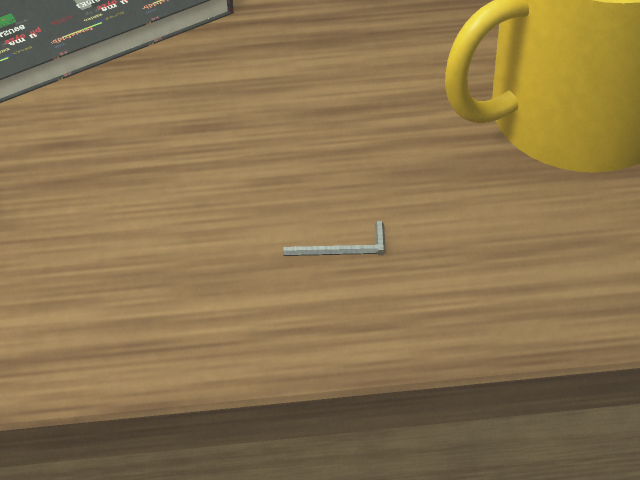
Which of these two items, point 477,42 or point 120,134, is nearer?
point 477,42

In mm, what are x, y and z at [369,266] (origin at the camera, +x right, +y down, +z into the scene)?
(22, 12, 642)

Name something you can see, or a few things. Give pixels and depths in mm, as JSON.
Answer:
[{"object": "mug", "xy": [558, 79], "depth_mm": 642}]

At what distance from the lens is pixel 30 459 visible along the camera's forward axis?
1.991 ft

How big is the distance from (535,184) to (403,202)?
2.44 inches

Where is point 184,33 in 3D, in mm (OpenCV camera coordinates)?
(-69, -105, 748)

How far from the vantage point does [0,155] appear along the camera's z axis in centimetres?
69.2

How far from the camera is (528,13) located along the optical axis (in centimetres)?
63.1

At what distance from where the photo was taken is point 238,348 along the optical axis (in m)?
0.613

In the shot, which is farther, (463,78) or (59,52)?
(59,52)

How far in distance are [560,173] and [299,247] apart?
0.424 feet

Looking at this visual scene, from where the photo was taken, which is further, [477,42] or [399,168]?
[399,168]

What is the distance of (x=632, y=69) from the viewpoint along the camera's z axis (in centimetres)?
63.1

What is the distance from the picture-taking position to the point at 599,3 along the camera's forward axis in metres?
0.605

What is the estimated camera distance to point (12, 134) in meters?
0.701

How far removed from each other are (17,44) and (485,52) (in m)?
0.232

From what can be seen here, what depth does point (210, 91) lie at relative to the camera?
0.719m

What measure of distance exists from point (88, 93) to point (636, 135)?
0.264 metres
